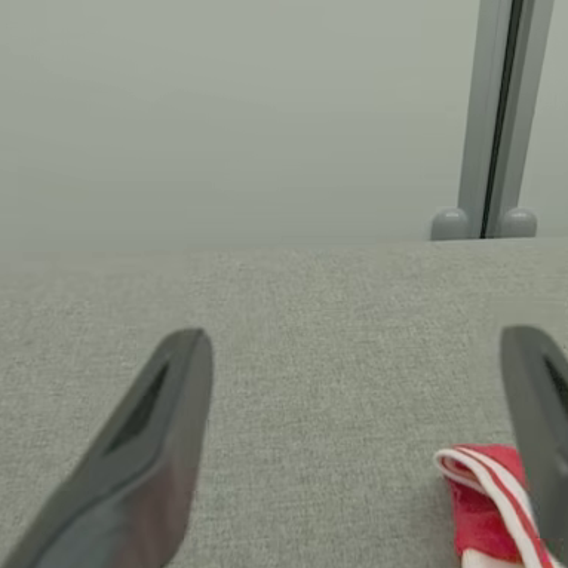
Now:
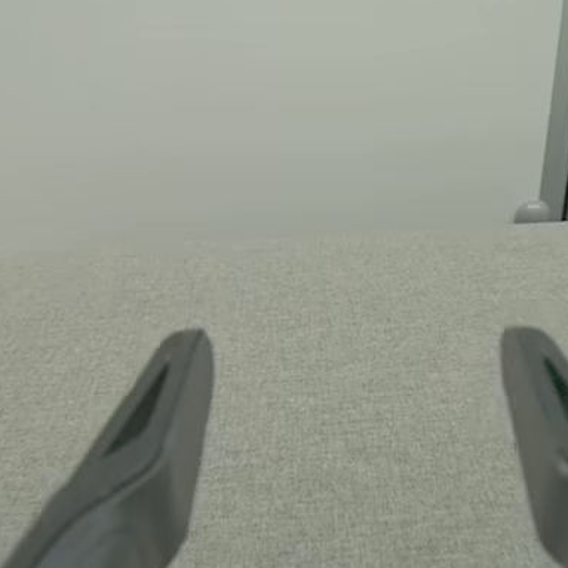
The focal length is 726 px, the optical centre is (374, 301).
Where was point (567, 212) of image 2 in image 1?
[487, 222]
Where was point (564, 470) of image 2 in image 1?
on the gripper
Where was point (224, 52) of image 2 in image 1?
[109, 44]
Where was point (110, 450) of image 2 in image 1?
on the gripper
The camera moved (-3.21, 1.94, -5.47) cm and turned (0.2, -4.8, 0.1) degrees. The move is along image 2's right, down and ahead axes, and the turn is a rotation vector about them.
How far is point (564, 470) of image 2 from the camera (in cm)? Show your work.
Same point in image 1: it moves with the camera, so can't triangulate
Depth by eye ~ 8.2 cm
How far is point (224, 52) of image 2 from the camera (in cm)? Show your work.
Same point in image 1: (109, 44)
Lens distortion: small
Without the rotation = (109, 44) rotated by (-0.2, 4.8, -0.1) degrees = (176, 54)
Parallax in x = 176 - 224 = -48 px
Pixels from centre = 176 - 374 = -198 px
Depth = (focal length * move right - pixels from centre * move ahead) / parallax = (726 * (-3.21) - (-198) * (-5.47)) / (-48) = (-2330.46 - 1083.06) / (-48) = -3413.52 / (-48) = 71.1 cm
